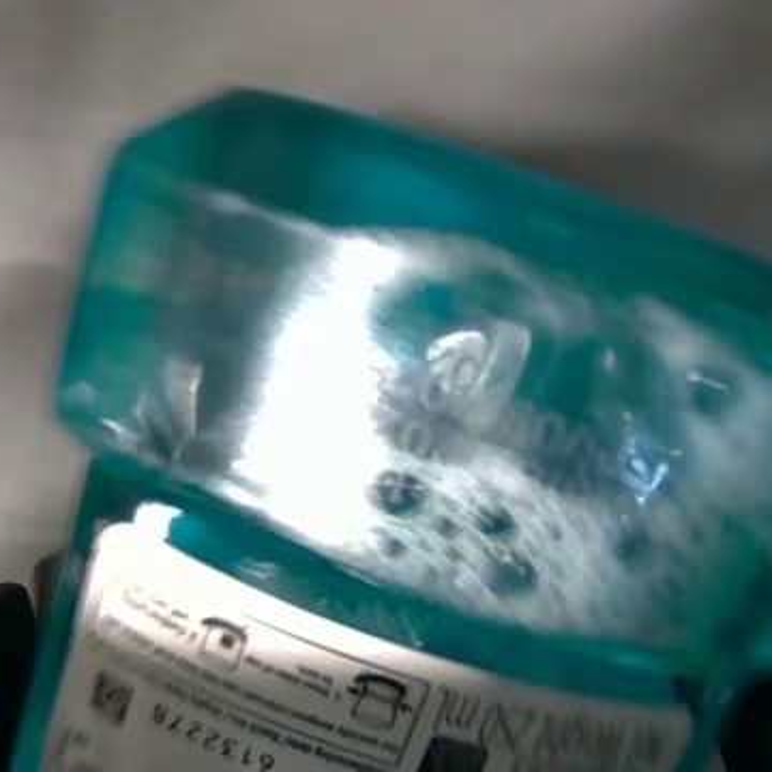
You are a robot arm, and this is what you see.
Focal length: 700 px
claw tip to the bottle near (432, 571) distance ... 2.8 centimetres
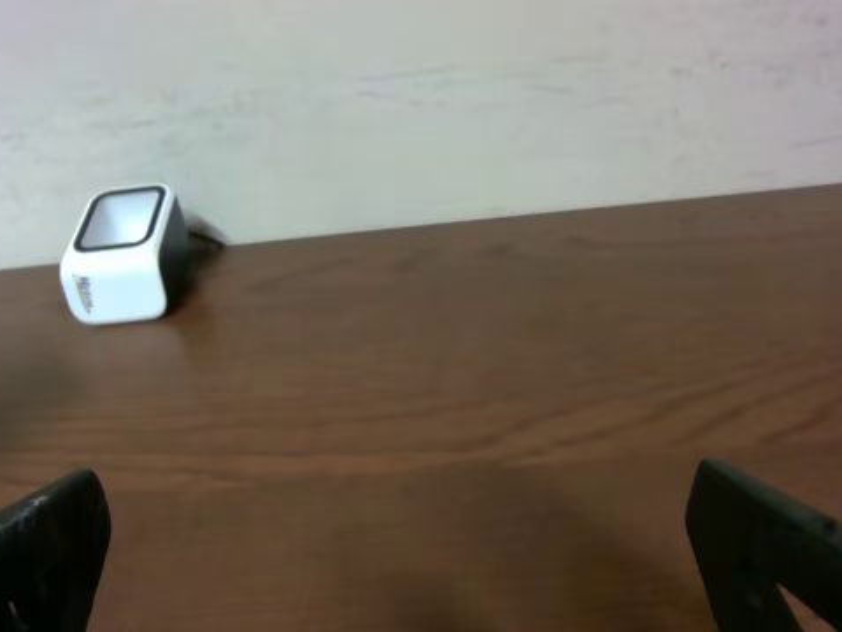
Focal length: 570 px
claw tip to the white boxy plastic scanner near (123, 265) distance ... 43.6 centimetres
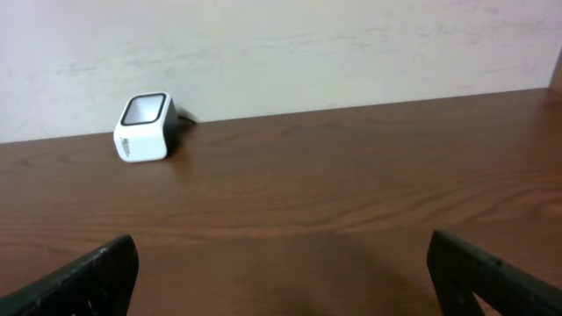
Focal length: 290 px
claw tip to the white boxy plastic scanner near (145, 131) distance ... 43.8 centimetres
